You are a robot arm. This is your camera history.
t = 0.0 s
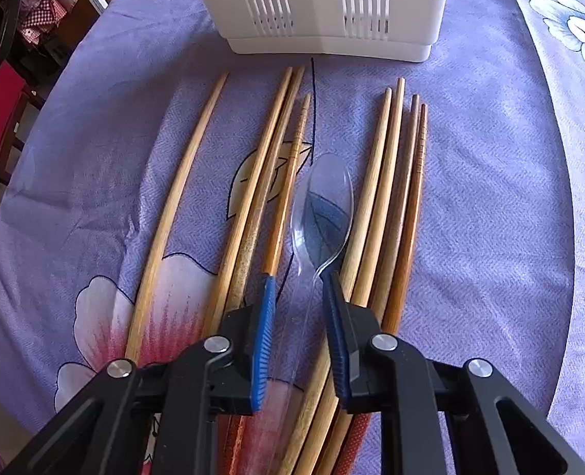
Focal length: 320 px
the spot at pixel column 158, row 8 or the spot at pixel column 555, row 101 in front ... The spot at pixel column 555, row 101
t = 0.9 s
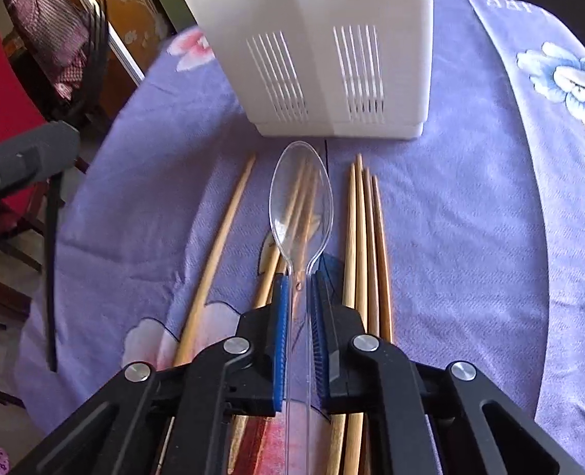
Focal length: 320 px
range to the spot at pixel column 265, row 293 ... 0.186 meters
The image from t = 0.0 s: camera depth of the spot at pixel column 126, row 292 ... 0.153 meters
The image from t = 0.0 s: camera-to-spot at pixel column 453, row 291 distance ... 0.125 meters
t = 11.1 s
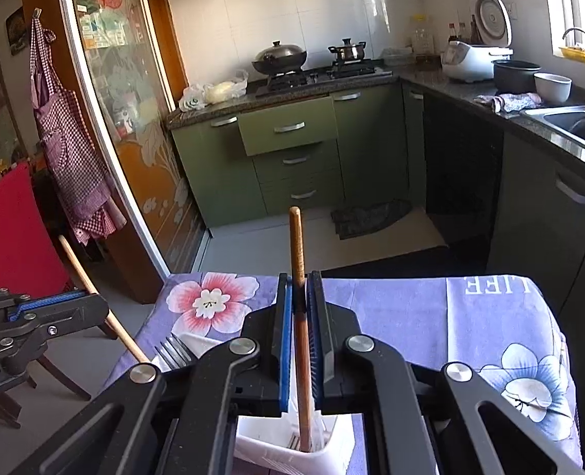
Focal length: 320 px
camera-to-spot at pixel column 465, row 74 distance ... 1.023 meters
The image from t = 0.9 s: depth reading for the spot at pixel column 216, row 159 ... 0.248 meters
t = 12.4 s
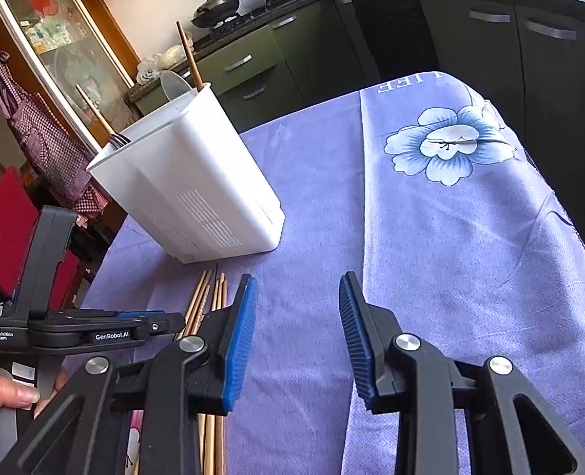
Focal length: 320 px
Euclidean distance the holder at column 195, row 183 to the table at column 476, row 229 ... 0.224 meters
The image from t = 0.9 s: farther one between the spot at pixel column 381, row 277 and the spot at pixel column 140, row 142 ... The spot at pixel column 140, row 142
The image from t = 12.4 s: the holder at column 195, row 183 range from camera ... 0.239 meters
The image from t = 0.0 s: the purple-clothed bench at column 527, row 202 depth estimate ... 0.127 meters
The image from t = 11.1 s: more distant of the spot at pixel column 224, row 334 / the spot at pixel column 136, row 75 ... The spot at pixel column 136, row 75
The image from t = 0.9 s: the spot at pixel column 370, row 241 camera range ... 0.182 meters
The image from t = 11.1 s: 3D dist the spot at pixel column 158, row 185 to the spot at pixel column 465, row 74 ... 1.476 meters
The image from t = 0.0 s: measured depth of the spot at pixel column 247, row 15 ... 0.145 meters
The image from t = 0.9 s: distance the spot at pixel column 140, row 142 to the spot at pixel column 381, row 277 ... 0.269 meters
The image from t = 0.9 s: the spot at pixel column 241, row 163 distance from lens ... 0.239 meters
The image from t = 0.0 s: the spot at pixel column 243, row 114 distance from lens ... 0.168 meters
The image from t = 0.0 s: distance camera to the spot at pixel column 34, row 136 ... 0.213 meters
